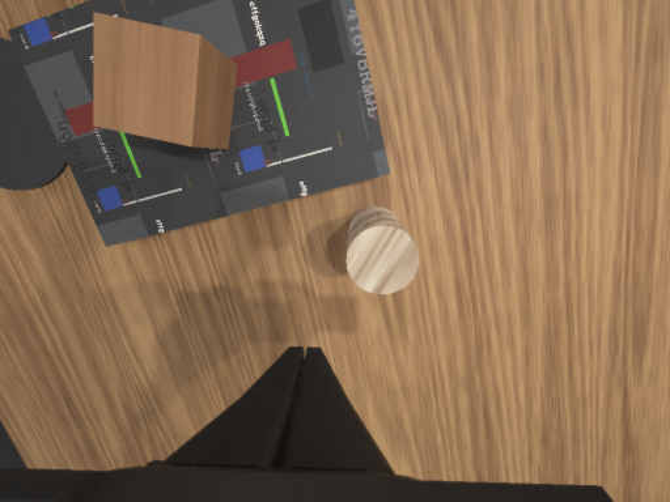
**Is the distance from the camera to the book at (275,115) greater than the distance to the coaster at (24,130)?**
nope

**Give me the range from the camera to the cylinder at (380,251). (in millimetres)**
163 mm

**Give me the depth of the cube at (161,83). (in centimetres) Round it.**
14 cm

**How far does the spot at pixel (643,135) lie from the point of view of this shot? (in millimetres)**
204 mm

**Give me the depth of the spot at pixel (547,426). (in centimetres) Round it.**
27 cm

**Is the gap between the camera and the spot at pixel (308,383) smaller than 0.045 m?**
nope

